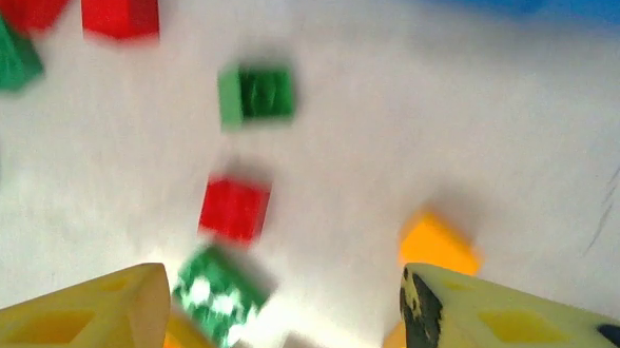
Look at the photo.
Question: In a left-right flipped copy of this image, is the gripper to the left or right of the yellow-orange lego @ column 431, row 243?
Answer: right

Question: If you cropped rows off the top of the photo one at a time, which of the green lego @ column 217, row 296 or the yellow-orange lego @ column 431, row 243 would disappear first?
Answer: the yellow-orange lego

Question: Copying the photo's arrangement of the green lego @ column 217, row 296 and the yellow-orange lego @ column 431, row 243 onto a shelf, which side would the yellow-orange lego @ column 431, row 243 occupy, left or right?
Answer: right

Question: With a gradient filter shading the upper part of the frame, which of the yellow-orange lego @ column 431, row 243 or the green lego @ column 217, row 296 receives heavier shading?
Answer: the yellow-orange lego

